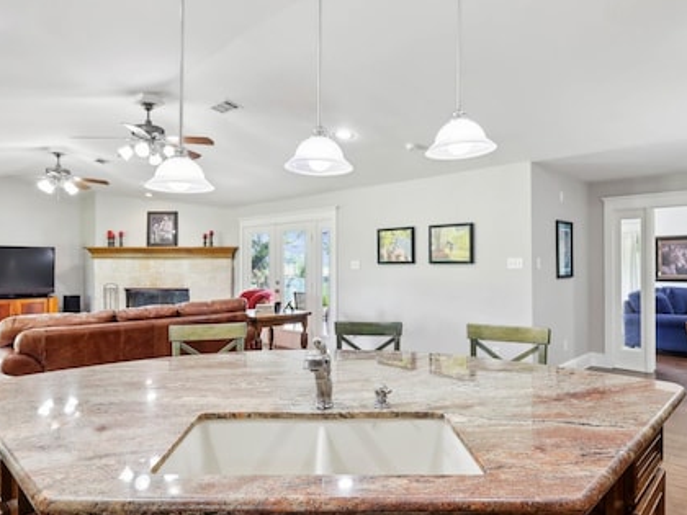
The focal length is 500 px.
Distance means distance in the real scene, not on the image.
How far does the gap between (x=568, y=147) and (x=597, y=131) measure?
0.37 meters

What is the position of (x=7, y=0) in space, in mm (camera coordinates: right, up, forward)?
(-1631, 1240, 2417)

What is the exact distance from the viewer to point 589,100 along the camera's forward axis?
157 inches

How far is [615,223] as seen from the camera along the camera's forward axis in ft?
20.5

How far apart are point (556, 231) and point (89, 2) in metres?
4.90

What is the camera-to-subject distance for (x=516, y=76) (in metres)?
3.75

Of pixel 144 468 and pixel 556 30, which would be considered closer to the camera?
pixel 144 468

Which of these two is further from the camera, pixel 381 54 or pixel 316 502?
pixel 381 54

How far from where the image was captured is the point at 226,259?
9.09m

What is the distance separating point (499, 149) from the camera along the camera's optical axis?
5.07 m

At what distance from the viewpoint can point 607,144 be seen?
15.3 feet

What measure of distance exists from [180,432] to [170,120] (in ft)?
15.1

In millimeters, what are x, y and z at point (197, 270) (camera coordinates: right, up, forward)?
(-2661, -248, 8976)

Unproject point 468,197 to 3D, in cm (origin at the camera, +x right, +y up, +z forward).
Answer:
(140, 67, 575)

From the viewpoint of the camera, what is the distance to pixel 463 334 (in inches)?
227

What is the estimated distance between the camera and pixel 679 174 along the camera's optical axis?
5740mm

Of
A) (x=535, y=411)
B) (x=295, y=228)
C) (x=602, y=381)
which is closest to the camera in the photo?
(x=535, y=411)

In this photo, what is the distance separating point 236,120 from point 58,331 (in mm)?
2632

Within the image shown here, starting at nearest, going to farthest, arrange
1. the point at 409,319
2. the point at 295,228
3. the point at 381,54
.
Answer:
the point at 381,54 → the point at 409,319 → the point at 295,228

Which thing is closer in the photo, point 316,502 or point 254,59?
point 316,502

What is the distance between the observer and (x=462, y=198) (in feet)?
19.0

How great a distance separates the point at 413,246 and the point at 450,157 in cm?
417

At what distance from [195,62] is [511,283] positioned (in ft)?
12.2
